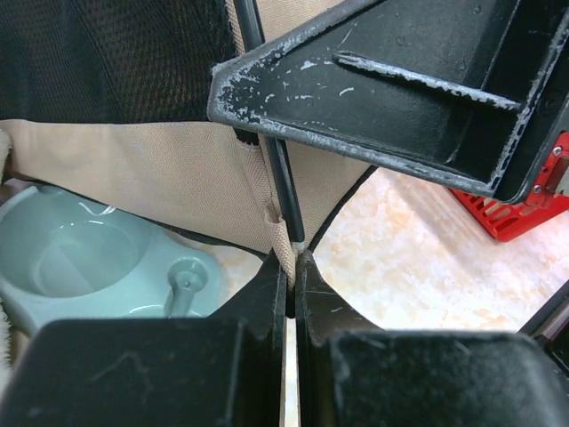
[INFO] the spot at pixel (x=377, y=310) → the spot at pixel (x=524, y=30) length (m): 0.36
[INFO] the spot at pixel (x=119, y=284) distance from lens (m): 0.29
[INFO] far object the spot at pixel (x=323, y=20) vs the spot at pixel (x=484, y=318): spot at pixel (x=484, y=318)
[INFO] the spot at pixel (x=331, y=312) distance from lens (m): 0.08
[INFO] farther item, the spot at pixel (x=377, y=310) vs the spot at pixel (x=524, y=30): spot at pixel (x=377, y=310)
